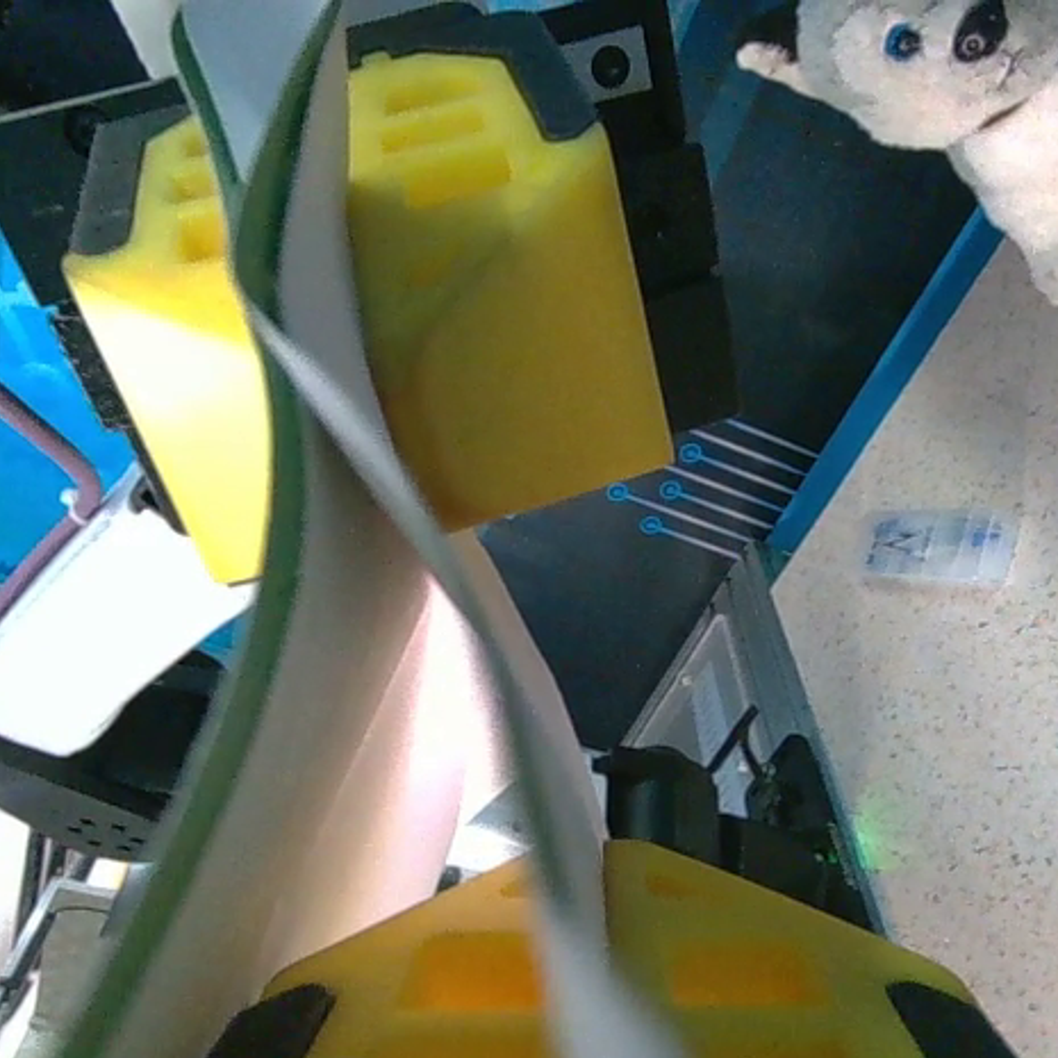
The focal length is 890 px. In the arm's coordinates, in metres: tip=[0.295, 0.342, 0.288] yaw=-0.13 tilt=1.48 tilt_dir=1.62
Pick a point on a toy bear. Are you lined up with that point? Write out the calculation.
Toy bear: at (1050, 101)
Where the gripper would land if lowered vertically: right of the image
Offset right in the image ~ 0.088 m (as if seen from straight overhead; perspective puts the point's pixel left of the landing spot)
Offset up in the image ~ 0.351 m
Image right, in the arm's axes = (cos(yaw), sin(yaw)) = (cos(-0.13), sin(-0.13)) = (0.992, -0.130)
Image up, in the arm's axes = (-sin(yaw), cos(yaw)) = (0.130, 0.992)
Move = offset right * image right + offset up * image up = 0.088 * (0.992, -0.130) + 0.351 * (0.130, 0.992) = (0.133, 0.337) m
New position = tip + move = (0.295, 0.342) + (0.133, 0.337) = (0.428, 0.679) m
Distance to move = sqrt(0.133**2 + 0.337**2) = 0.362 m
Lined up (within 0.02 m)? 0.362 >= 0.02, so no
